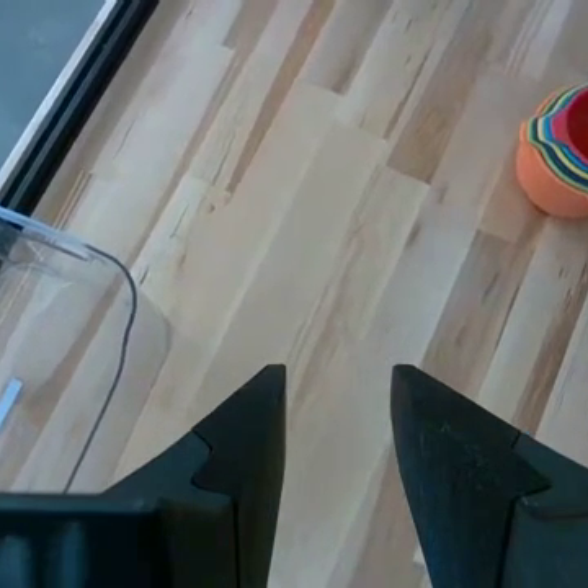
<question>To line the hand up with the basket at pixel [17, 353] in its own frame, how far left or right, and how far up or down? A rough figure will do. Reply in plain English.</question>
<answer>Move 9 in left and 5 in down.</answer>
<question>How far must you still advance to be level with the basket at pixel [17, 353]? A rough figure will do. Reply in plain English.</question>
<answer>Around 10 in forward.</answer>
